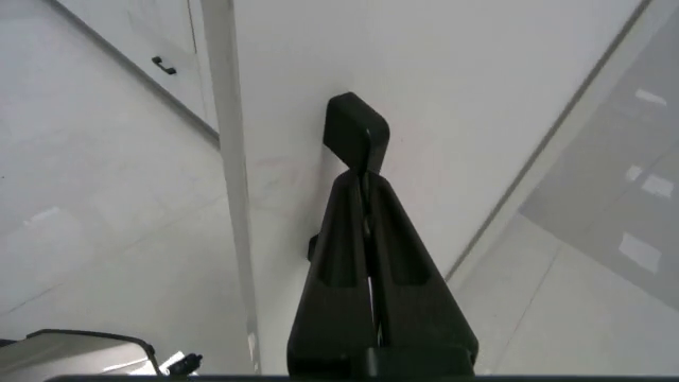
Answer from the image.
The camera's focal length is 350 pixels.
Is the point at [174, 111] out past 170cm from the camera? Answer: No.
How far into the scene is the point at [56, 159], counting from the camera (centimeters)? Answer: The point at [56, 159] sits about 97.1cm away.
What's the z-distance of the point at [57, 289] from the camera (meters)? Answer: 0.730m or so.
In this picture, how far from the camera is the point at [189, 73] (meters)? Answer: I'd estimate 1.028m.
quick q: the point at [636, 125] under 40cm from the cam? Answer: No.
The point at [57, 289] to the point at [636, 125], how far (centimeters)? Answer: About 134.1cm, straight-line.
